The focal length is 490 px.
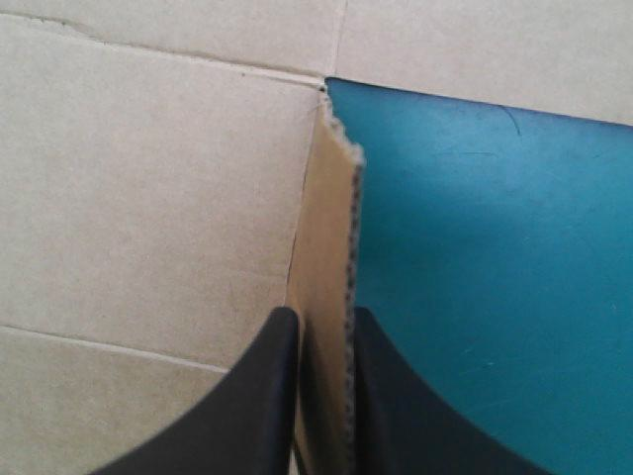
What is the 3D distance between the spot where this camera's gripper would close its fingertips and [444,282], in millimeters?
59

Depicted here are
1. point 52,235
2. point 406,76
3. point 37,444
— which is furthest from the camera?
point 37,444

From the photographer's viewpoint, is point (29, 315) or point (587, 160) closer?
point (587, 160)

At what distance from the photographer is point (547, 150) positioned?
150 mm

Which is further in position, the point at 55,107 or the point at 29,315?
the point at 29,315

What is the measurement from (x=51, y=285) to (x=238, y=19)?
115 mm

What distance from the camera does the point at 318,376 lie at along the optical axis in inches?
4.13

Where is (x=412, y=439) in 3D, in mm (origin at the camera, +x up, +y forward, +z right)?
(-31, 68, 13)

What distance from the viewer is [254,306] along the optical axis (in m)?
0.172

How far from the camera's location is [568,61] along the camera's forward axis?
0.142 m

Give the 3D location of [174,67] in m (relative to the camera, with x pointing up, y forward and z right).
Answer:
(0.046, 0.155, -0.044)

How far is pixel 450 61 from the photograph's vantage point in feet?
0.478

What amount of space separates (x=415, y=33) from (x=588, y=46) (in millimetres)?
49

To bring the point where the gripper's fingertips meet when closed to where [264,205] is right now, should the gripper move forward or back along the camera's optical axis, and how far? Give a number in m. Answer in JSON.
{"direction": "forward", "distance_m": 0.040}

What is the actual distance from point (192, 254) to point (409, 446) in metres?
0.119

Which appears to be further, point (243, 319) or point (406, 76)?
point (243, 319)

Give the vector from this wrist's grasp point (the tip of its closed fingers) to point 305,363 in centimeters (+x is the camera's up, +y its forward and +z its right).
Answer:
(-0.3, -0.8, -0.4)

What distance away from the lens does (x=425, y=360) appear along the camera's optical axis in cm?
17.1

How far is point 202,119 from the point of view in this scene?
0.158 metres

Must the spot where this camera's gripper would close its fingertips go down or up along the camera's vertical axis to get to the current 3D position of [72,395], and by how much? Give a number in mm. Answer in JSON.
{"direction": "down", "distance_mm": 37}

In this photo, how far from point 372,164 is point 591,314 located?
8.7 cm

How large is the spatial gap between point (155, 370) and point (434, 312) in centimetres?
10.4

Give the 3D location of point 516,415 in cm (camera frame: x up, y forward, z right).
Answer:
(-7.0, 17.3, 7.1)

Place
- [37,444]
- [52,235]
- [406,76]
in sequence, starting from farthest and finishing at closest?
1. [37,444]
2. [52,235]
3. [406,76]

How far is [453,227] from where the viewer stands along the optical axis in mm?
158

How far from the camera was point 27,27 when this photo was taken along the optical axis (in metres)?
0.157

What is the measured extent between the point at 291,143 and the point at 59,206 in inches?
3.30
